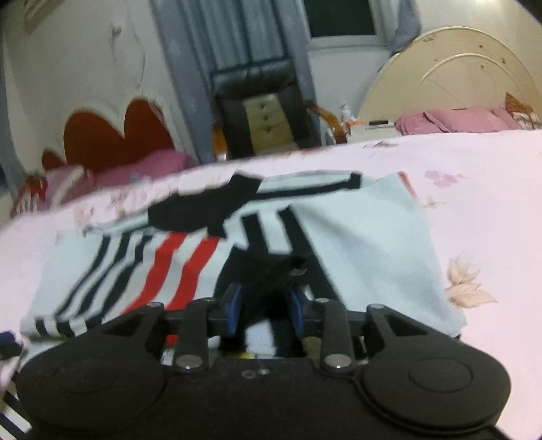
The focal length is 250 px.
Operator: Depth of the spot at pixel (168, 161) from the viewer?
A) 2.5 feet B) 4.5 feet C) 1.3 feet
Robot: B)
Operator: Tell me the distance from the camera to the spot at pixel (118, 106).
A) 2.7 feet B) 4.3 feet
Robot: B)
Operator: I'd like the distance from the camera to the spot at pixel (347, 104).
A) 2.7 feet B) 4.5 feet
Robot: B)
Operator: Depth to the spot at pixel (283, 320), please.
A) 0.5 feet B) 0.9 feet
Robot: A)
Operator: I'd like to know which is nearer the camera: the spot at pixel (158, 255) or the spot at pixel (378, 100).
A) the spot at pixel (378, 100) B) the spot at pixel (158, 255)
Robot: B)
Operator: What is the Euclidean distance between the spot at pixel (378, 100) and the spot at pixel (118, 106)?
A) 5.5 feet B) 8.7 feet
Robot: A)
